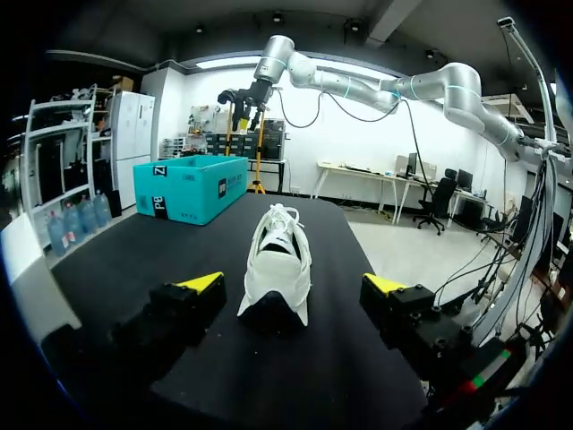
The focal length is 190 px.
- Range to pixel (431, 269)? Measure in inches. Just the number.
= 61.1
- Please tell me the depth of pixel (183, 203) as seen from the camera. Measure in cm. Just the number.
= 44.9
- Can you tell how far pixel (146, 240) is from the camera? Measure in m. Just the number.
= 0.352
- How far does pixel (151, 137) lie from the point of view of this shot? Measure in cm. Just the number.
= 246.4
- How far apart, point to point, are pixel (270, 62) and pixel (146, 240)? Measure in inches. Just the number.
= 25.7
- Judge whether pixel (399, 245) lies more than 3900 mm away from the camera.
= No.
